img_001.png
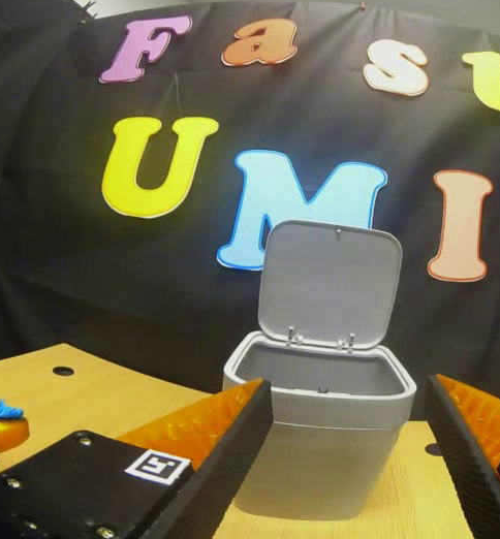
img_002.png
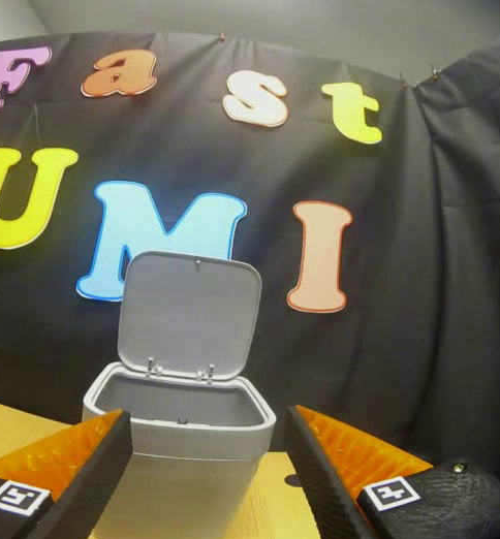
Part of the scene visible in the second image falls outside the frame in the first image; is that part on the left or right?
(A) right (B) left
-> (A)
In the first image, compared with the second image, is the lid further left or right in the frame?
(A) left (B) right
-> (B)
